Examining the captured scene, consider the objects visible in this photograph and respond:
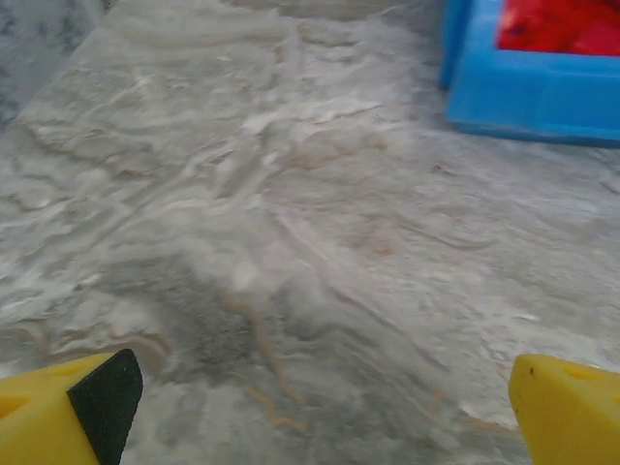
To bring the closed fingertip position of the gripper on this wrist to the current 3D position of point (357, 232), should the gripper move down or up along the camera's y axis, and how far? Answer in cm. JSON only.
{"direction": "up", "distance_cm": 3.6}

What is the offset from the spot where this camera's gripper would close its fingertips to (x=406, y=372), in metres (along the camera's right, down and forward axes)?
(0.035, 0.020, 0.056)

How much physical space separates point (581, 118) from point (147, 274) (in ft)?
0.721

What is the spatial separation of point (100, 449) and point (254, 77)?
241 millimetres

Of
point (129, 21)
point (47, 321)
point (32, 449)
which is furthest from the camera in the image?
point (129, 21)

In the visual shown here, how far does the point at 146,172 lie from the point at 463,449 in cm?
20.4

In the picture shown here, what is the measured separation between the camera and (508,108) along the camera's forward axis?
0.598 ft

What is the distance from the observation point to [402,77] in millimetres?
258

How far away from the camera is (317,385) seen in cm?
14.8

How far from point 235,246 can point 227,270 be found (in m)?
0.014

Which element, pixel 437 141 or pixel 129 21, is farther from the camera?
pixel 129 21

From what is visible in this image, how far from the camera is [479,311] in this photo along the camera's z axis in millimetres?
162

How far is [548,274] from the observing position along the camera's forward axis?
0.171 meters

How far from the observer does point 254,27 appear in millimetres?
304

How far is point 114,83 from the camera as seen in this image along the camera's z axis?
0.268 metres

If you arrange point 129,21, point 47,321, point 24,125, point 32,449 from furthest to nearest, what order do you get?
point 129,21, point 24,125, point 47,321, point 32,449

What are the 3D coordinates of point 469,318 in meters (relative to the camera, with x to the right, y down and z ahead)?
(0.066, 0.036, 0.161)

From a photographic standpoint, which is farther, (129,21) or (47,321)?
(129,21)

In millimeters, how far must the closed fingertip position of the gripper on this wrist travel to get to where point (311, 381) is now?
60

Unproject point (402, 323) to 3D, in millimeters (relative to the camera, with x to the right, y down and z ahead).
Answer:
(37, 38, 161)

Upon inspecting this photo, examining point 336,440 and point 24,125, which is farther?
point 24,125

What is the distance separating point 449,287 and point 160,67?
0.251 meters

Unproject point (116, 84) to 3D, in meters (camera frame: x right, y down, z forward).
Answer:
(-0.141, -0.106, 0.268)

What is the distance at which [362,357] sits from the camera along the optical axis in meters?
0.153

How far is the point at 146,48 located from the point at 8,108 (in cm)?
12.4

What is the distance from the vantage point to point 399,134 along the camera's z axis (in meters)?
0.226

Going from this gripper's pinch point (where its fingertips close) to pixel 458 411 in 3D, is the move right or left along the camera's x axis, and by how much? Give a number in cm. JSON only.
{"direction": "right", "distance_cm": 5.2}
